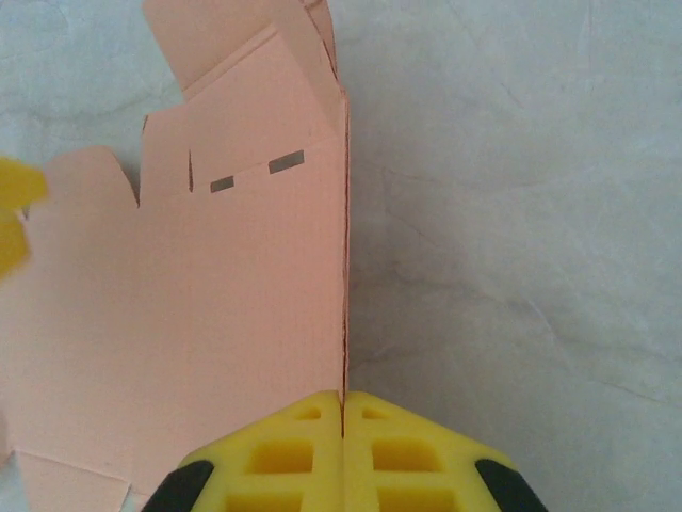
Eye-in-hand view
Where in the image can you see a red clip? not in view
At what distance from the camera does the surface at x=346, y=30 appear? [metres] Number only. 0.194
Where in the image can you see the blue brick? no blue brick in view
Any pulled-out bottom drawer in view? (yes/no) no
At what distance from the camera does the table seen at x=512, y=213 appear? [metres] Number only. 0.154
How far away does the surface at x=175, y=116 sit from the point where this was shot? [metres] Number only. 0.209
